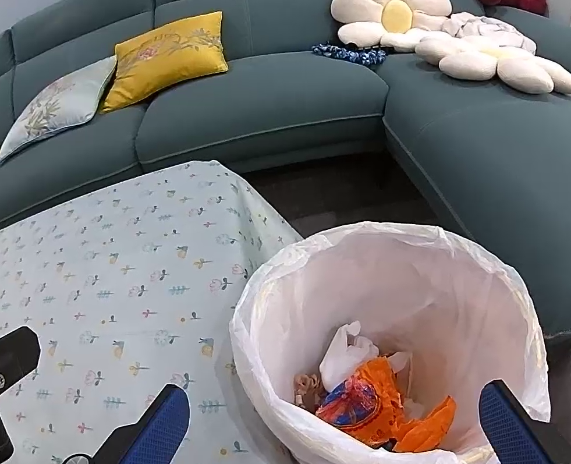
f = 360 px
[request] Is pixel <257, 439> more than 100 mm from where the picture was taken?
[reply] Yep
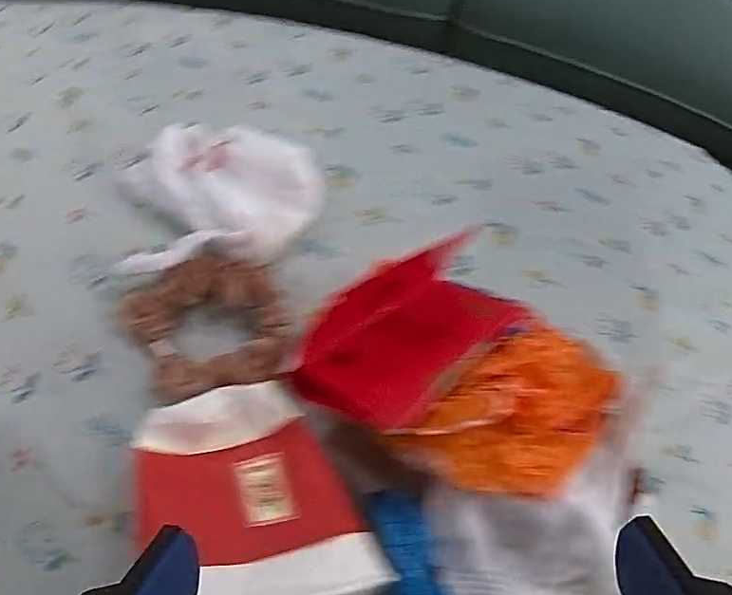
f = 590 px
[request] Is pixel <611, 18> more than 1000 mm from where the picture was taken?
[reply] Nope
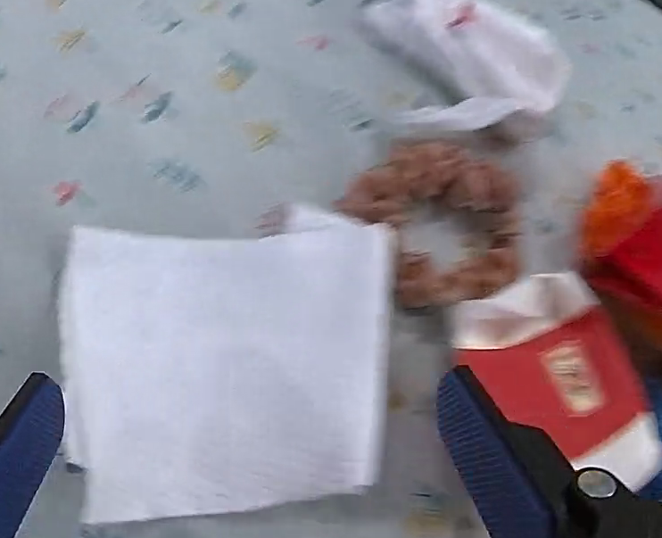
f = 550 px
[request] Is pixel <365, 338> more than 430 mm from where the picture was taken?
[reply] Nope
